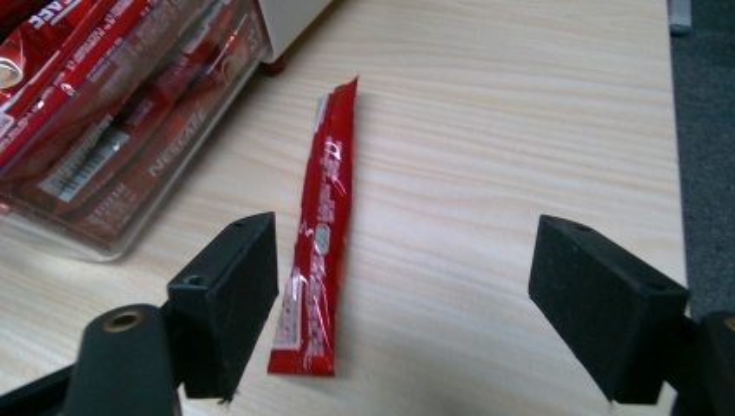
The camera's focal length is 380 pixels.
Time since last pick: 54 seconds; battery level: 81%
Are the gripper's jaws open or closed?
Open
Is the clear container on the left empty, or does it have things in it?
It has several red packets in it.
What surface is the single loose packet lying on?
A light wood-grain tabletop
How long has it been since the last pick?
It has been 54 seconds since the last pick.
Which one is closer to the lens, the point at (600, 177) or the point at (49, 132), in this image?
point at (49, 132)
